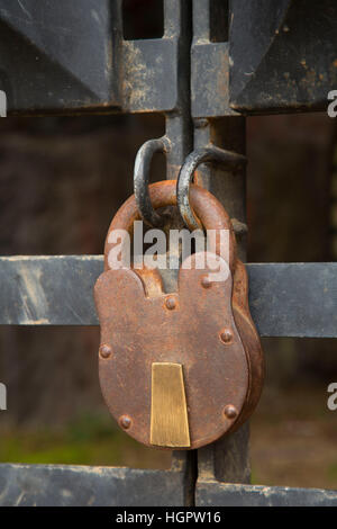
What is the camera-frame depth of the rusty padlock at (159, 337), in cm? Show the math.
Opposite edges: (149, 148), (165, 446)
Real size across the view ≈ 13.8 cm
Size in pixels = √((165 - 149)² + (446 - 148)²) = 298 px
Focal length ≈ 1700 px
Depth = focal length × real size / size in pixels = 1700 × 13.8 / 298 = 78.7 cm
